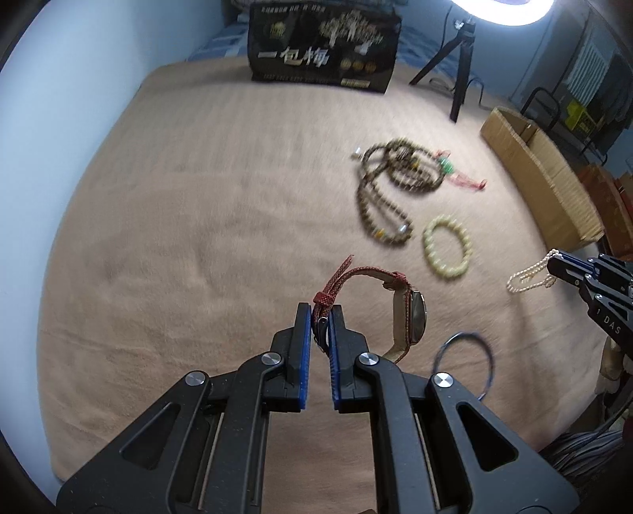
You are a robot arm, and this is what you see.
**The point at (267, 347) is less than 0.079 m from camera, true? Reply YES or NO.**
NO.

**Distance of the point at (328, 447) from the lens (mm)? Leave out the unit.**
134

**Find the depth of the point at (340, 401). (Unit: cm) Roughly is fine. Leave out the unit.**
6

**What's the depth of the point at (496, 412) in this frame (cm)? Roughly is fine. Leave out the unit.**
14

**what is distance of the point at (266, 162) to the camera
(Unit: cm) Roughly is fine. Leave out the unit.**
24

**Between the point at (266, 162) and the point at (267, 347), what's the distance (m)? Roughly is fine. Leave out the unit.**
0.18

